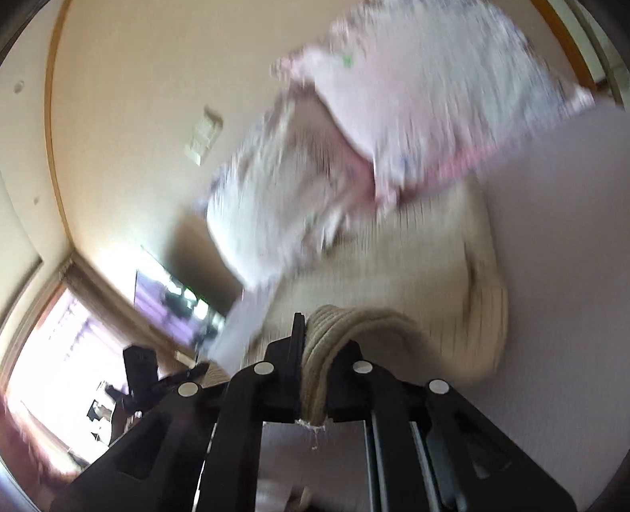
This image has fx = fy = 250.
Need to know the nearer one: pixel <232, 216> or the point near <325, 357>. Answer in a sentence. The point near <325, 357> is nearer.
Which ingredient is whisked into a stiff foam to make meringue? Egg whites
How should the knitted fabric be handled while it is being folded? It should be gripped gently and moved slowly so that the threads are not snagged or stretched.
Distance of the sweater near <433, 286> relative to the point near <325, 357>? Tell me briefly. approx 0.185m
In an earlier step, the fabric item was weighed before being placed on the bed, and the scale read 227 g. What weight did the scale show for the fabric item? The scale showed 227 g.
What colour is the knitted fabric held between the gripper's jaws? The knitted fabric is beige.
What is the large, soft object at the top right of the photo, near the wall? A pillow
